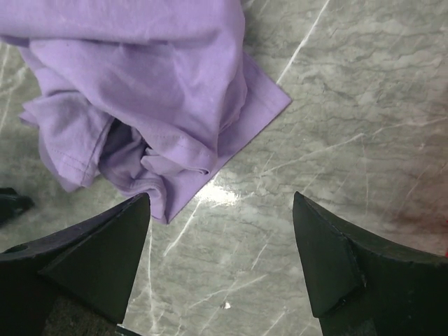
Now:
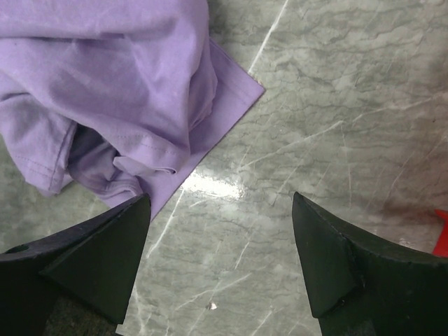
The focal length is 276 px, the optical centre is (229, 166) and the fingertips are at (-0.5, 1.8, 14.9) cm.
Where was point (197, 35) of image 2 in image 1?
[236, 46]
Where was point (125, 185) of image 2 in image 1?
[150, 183]
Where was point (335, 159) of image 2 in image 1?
[354, 169]
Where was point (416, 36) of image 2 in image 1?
[435, 60]
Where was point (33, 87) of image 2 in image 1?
[84, 85]
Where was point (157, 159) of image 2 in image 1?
[191, 159]
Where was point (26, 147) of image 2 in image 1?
[63, 141]
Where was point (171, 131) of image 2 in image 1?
[203, 134]
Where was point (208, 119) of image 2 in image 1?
[234, 124]
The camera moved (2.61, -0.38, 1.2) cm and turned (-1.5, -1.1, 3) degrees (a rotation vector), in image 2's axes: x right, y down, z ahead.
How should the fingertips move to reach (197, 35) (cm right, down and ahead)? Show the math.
Match in image 1: (236, 46)
Lens distortion: small
With the camera's turn undone = (236, 46) rotated by (1.5, 1.1, -3) degrees = (235, 37)
Disparity in x = 235 - 197 = 38 px
Pixels from centre = 235 - 229 = 6 px
Depth = (focal length * move right - pixels from centre * move ahead) / disparity = (276 * 2.61 - 6 * 1.2) / 38 = (720.36 - 7.2) / 38 = 713.16 / 38 = 18.8 cm
Right of the camera = (x - centre x) * depth / focal length = (197 - 229) * 18.8 / 276 = -2.2 cm
Down from the camera = (y - centre y) * depth / focal length = (35 - 166) * 18.8 / 276 = -8.9 cm
From the fingertips = (right, down, depth) - fingertips = (-2.2, -8.9, 18.8) - (-0.5, 1.8, 14.9) = (-1.7, -10.7, 3.9) cm
If I closed now, would that point be between the fingertips? no
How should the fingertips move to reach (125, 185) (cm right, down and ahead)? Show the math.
Match in image 1: (150, 183)
Lens distortion: small
With the camera's turn undone = (150, 183) rotated by (1.5, 1.1, -3) degrees = (157, 180)
Disparity in x = 157 - 125 = 32 px
Pixels from centre = 157 - 229 = -72 px
Depth = (focal length * move right - pixels from centre * move ahead) / disparity = (276 * 2.61 - (-72) * 1.2) / 32 = (720.36 - (-86.4)) / 32 = 806.76 / 32 = 25.2 cm
Right of the camera = (x - centre x) * depth / focal length = (125 - 229) * 25.2 / 276 = -9.5 cm
Down from the camera = (y - centre y) * depth / focal length = (185 - 166) * 25.2 / 276 = 1.7 cm
From the fingertips = (right, down, depth) - fingertips = (-9.5, 1.7, 25.2) - (-0.5, 1.8, 14.9) = (-9.0, -0.1, 10.3) cm
If I closed now, would that point be between the fingertips? no
